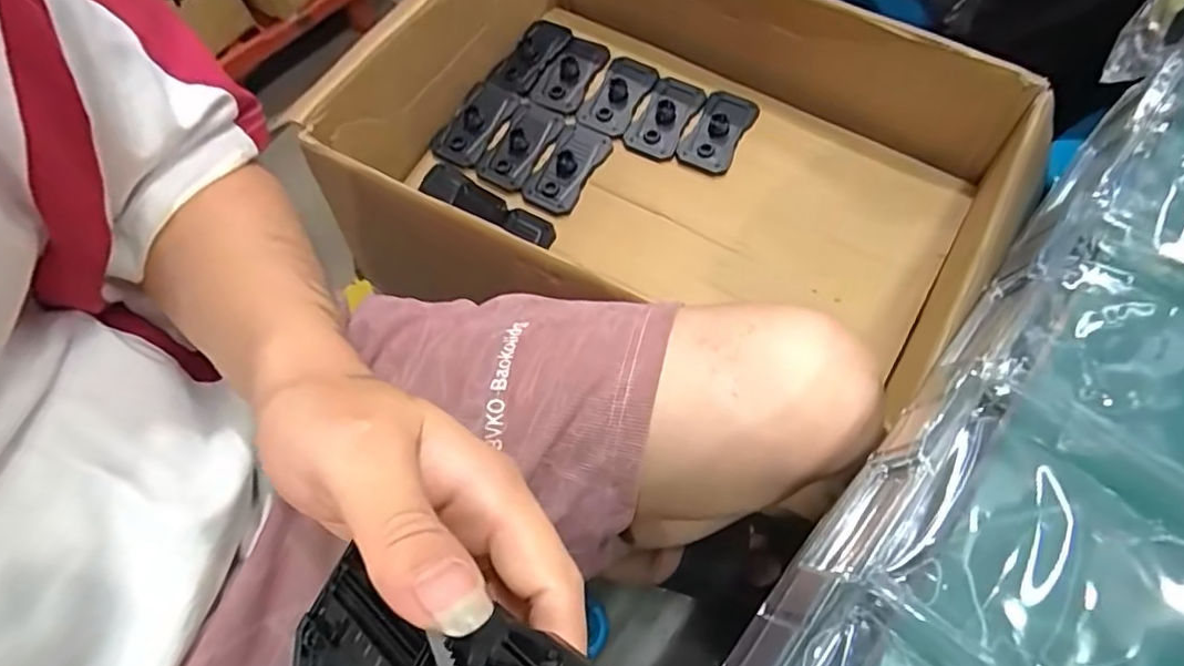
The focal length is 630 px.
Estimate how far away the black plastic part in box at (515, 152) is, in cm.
69.9
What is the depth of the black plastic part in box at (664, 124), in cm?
70.0
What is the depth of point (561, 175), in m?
0.67
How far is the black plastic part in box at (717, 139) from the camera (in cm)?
69.6
